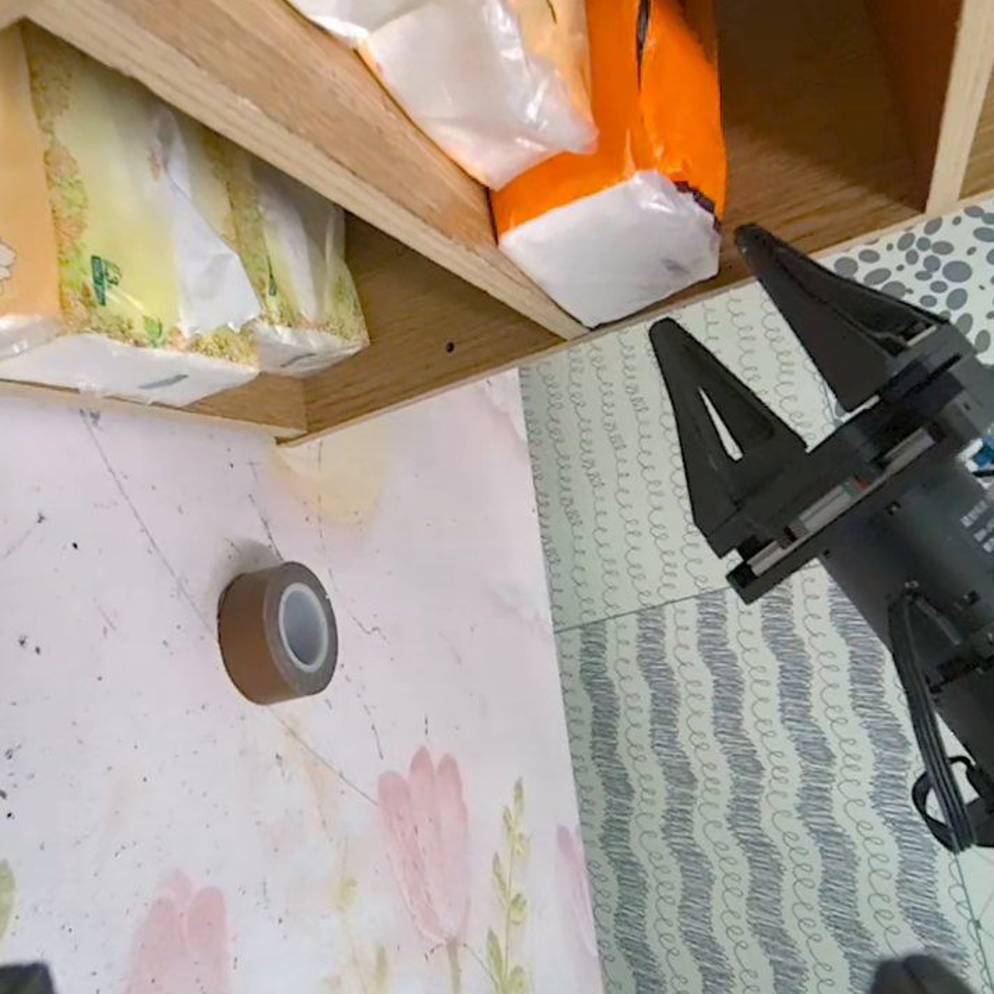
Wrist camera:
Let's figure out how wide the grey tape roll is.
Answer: 5.5 centimeters.
